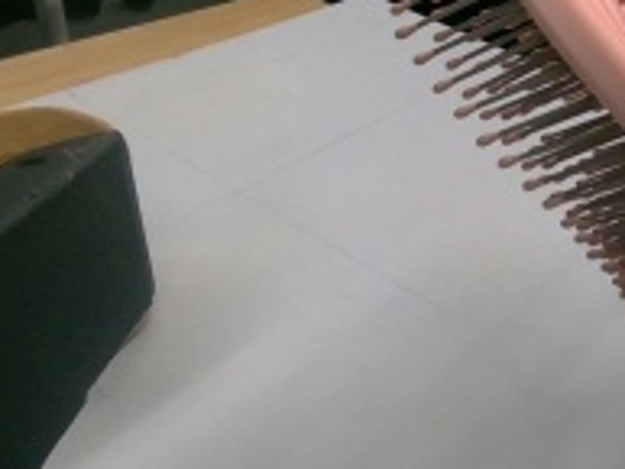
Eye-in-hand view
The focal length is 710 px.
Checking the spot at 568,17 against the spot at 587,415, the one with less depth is the spot at 568,17.
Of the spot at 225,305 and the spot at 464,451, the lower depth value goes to the spot at 464,451.
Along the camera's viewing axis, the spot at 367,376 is 11.1 in out.
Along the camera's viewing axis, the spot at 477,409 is 10.6 in out.
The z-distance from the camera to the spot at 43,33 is 70.1 in.
